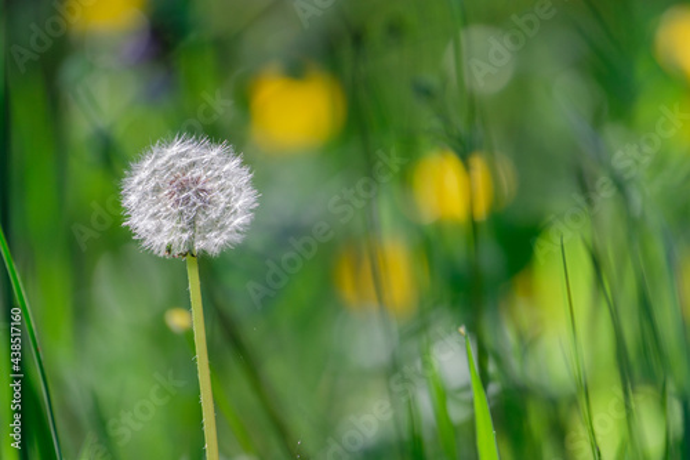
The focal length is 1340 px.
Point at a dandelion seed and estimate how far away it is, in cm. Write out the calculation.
Location: (189, 198)
Endpoints: (123, 205), (255, 191)
Span in pixels = sqrt((255 - 123)^2 + (205 - 191)^2) = 133 px
True span ≈ 4.5 cm
Depth = focal length * true span / span in pixels = 1340 * 4.5 / 133 = 45.3 cm
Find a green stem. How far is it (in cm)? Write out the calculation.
Location: (202, 359)
Endpoints: (191, 254), (213, 459)
Span in pixels = sqrt((213 - 191)^2 + (459 - 254)^2) = 206 px
True span ≈ 6.3 cm
Depth = focal length * true span / span in pixels = 1340 * 6.3 / 206 = 41.0 cm
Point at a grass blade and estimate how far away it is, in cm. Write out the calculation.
Location: (580, 363)
Endpoints: (560, 236), (594, 457)
Span in pixels = sqrt((594 - 560)^2 + (457 - 236)^2) = 224 px
True span ≈ 8.3 cm
Depth = focal length * true span / span in pixels = 1340 * 8.3 / 224 = 49.7 cm
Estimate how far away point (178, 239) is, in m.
0.434
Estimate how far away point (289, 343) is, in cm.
73.2
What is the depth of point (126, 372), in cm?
69.9
